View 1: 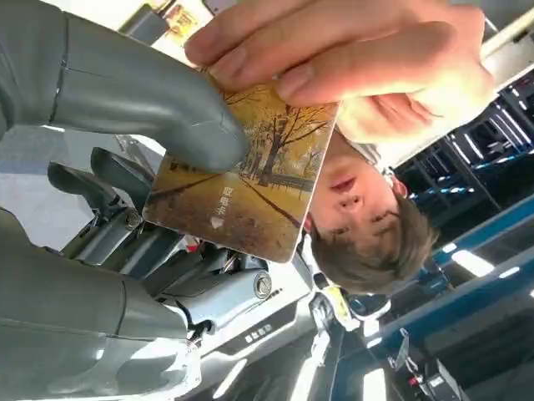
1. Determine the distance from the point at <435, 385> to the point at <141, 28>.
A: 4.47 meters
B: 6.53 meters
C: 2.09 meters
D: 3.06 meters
C
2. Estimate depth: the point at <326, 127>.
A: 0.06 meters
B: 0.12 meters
B
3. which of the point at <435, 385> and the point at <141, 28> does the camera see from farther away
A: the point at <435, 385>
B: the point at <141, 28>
A
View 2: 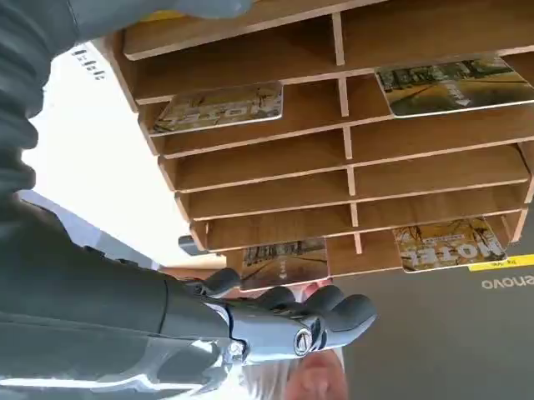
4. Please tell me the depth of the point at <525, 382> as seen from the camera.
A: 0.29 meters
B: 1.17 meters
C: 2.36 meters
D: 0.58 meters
A
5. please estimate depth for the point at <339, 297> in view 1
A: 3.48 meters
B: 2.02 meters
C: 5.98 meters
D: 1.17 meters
B
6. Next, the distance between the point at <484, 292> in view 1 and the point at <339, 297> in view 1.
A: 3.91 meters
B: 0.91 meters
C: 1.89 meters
C
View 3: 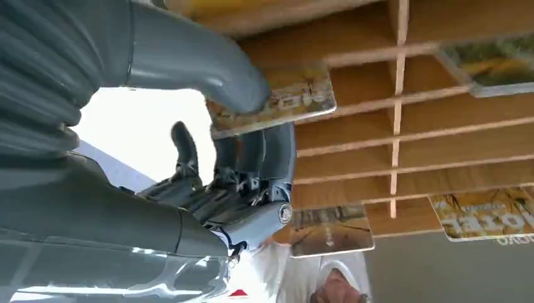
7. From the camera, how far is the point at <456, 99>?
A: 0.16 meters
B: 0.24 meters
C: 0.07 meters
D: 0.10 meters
A
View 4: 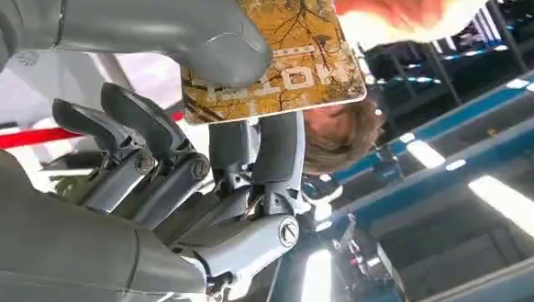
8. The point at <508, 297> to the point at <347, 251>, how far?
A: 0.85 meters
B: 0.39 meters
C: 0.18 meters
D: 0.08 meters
A
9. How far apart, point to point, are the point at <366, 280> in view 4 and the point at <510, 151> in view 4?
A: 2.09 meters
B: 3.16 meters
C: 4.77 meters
A
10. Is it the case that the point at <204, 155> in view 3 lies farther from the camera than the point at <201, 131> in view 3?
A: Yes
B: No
A
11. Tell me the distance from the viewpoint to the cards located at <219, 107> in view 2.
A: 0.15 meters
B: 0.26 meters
A
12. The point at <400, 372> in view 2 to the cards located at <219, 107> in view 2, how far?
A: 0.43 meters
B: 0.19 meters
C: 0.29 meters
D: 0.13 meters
C
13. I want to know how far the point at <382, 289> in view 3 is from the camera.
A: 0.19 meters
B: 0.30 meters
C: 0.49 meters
B
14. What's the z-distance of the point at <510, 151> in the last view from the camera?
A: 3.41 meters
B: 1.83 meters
A
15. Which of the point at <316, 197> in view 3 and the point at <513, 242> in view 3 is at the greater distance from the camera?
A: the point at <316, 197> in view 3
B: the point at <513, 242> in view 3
B
